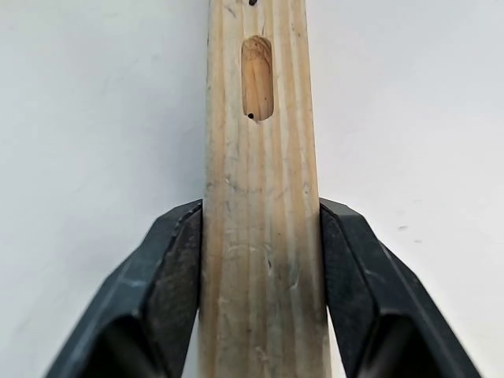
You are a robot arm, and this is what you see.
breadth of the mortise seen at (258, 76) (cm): 1.2
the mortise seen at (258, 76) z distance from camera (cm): 9.5
